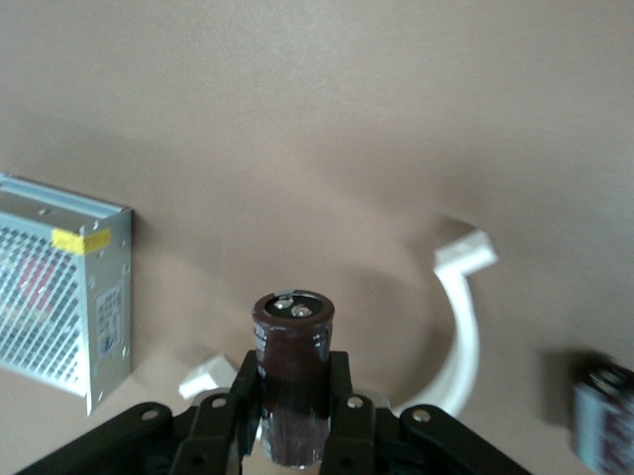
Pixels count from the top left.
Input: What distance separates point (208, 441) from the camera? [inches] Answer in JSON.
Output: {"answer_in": 3.6}
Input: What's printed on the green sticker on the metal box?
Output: The sticker is yellow, with no readable text.
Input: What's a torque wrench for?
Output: It tightens fasteners to a set torque so they're neither too loose nor overtightened.
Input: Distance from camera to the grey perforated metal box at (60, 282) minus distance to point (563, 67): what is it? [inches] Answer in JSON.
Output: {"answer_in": 1.9}
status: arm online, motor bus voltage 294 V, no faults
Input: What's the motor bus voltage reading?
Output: The motor bus voltage is 294 V.
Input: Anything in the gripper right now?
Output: Yes, a dark brown cylinder with two screw terminals on top, likely a capacitor, is between the jaws.
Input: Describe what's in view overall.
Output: A black gripper is at the bottom centre with a dark brown cylindrical capacitor between its jaws, over a plain beige-brown surface. A silver perforated metal box with a yellow sticker sits at the left, and a curved white piece is right of centre. Another cylinder, partly cut off, is at the right edge.
